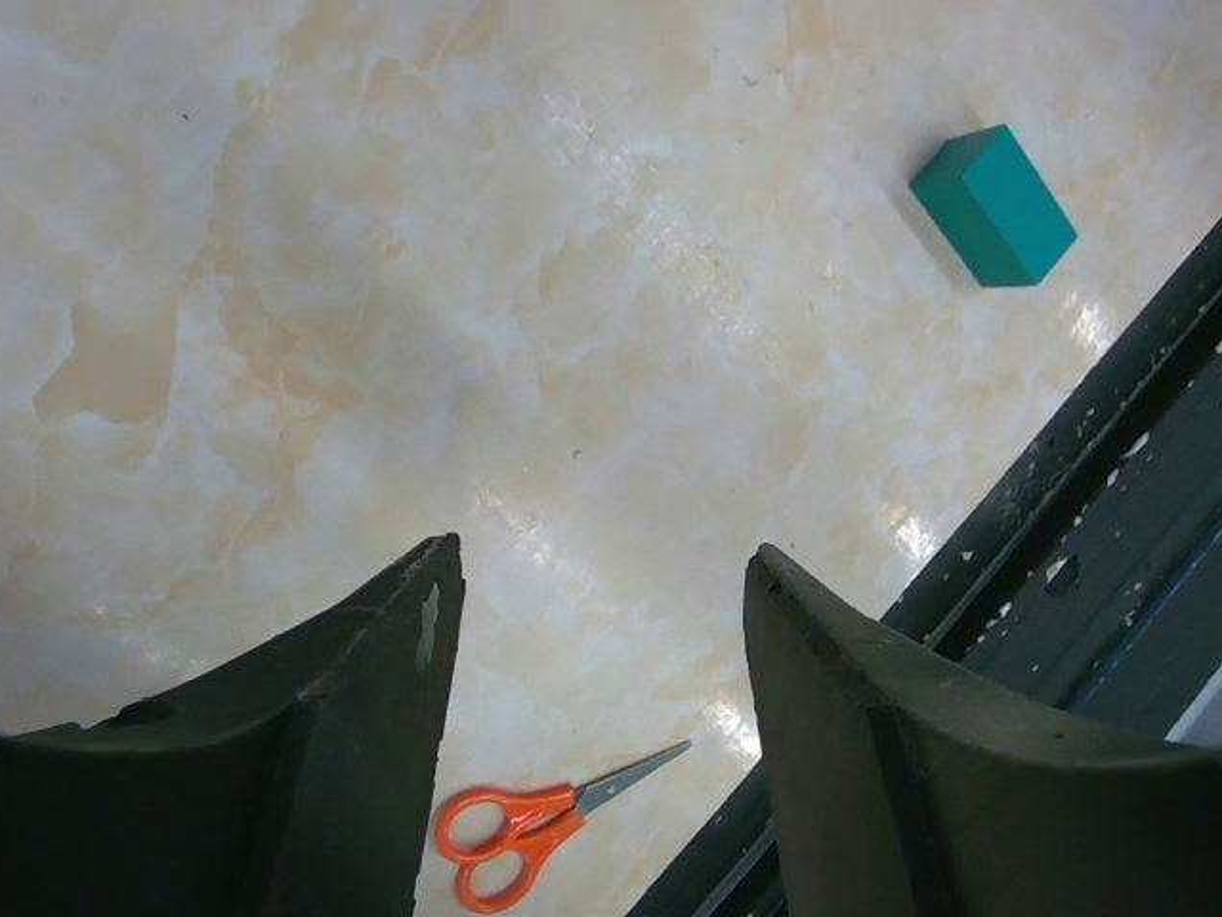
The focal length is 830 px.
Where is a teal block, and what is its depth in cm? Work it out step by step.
Location: (978, 186)
Endpoints: (947, 141), (1043, 277)
Size in pixels = √((1043 − 947)² + (277 − 141)²) = 166 px
Real size ≈ 5.6 cm
Depth = focal length × real size / size in pixels = 830 × 5.6 / 166 = 28.0 cm
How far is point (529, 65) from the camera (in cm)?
23.7
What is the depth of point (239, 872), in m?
0.061
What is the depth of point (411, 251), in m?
0.234
